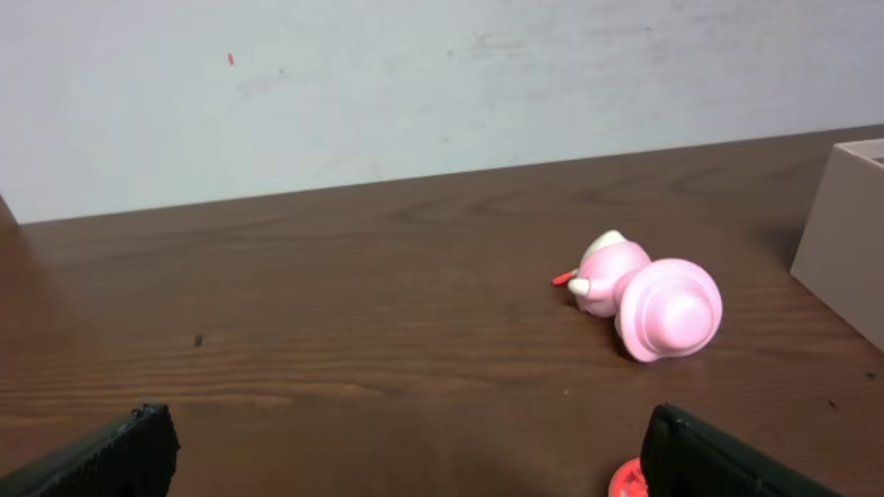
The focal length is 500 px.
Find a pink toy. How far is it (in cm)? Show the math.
Location: (662, 298)
Opposite edges: (592, 243), (704, 346)
Span in pixels = sqrt((704 - 592)**2 + (346 - 243)**2) = 152 px
Real span ~ 9.6 cm
Distance from the camera = focal length * real span / span in pixels = 500 * 9.6 / 152 = 31.6 cm
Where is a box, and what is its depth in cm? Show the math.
Location: (839, 265)
Opposite edges: (837, 145), (837, 312)
Span in pixels = 312 - 145 = 167 px
Real span ~ 11.1 cm
Distance from the camera = focal length * real span / span in pixels = 500 * 11.1 / 167 = 33.2 cm
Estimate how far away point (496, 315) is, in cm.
37.8
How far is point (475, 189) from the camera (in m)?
0.570
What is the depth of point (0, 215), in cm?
65.5
